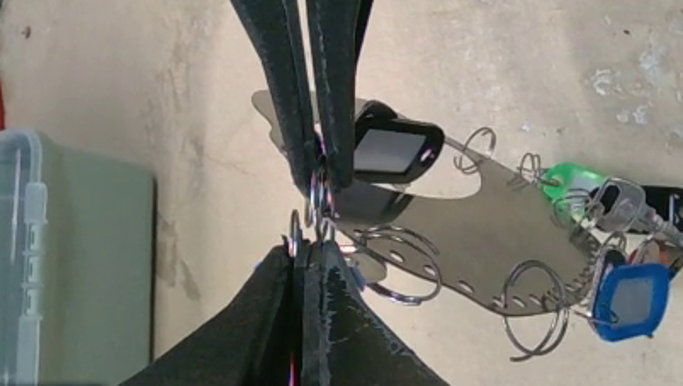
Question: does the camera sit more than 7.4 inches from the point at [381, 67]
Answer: Yep

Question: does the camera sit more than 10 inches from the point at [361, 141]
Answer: Nope

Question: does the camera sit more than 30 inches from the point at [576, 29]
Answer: Nope

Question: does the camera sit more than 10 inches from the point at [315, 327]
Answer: Nope

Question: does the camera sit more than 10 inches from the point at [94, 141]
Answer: Yep

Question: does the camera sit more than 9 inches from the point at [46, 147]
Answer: Yep

